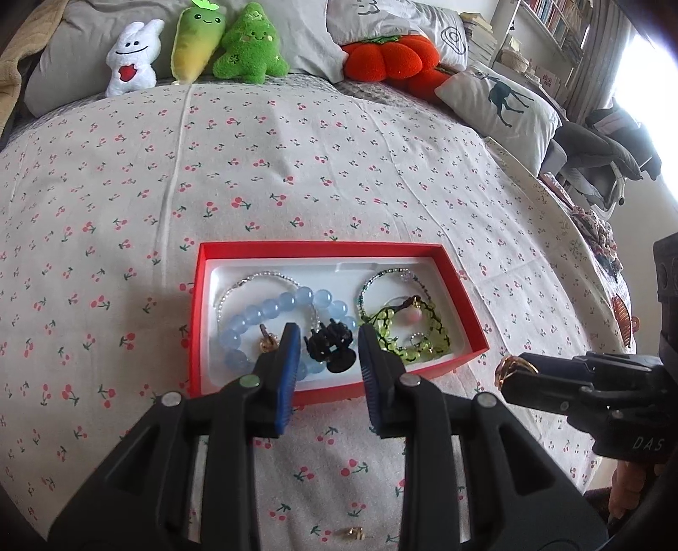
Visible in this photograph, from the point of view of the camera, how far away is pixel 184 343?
6.03 inches

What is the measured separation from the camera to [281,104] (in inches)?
12.46

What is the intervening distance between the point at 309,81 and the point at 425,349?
25.41 inches

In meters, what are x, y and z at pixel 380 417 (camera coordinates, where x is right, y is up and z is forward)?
(0.016, -0.045, 0.068)

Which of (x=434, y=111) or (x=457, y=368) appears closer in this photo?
(x=457, y=368)

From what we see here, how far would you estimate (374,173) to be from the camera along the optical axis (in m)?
0.33

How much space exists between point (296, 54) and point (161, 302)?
2.091 ft

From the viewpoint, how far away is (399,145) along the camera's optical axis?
37.7 centimetres

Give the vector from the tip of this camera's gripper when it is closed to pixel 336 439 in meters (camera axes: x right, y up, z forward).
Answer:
(0.006, -0.076, 0.011)

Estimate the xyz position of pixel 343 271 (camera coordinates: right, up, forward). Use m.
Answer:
(0.011, -0.003, 0.180)

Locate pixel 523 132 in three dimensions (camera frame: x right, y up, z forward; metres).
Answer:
(0.565, 0.388, 0.519)

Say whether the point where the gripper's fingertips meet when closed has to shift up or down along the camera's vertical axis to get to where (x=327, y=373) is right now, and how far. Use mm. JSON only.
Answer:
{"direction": "down", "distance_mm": 21}

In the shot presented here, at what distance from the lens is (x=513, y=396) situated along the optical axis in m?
0.10

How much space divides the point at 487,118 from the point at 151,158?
0.80m

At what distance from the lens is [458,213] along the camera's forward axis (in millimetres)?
337

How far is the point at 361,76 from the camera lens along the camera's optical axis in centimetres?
60.2

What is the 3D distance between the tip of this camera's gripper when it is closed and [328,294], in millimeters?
32

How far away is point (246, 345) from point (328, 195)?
183 mm

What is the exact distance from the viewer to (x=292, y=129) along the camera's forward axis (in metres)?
0.31

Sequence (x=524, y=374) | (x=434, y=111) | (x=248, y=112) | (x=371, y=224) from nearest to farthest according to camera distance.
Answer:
(x=524, y=374) < (x=371, y=224) < (x=248, y=112) < (x=434, y=111)

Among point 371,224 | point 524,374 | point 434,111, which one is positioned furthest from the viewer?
point 434,111

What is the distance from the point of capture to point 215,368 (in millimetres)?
119

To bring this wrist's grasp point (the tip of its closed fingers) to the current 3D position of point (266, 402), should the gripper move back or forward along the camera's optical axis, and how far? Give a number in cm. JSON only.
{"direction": "back", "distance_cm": 5.8}

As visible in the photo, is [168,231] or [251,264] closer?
[251,264]

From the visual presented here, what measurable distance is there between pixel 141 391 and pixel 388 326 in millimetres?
167

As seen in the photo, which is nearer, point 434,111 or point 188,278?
point 188,278

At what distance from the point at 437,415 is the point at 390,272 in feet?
0.44
